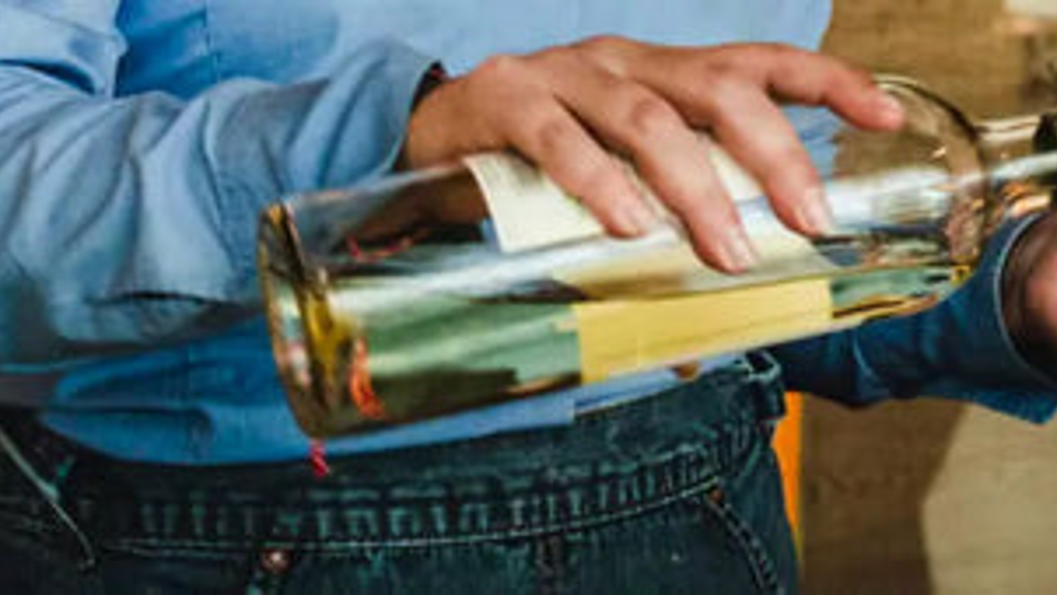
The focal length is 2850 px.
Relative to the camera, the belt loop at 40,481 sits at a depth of 1.00 m.
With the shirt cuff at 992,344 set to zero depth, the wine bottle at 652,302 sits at -0.22 m.
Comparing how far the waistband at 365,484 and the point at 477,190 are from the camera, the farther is the waistband at 365,484.
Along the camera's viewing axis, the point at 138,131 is 0.84 m out.
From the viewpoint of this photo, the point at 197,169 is 0.83 m away.
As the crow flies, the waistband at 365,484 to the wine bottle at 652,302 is 0.16 m.
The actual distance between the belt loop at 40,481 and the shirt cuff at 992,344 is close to 0.36 m.
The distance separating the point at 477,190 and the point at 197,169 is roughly 0.09 m.
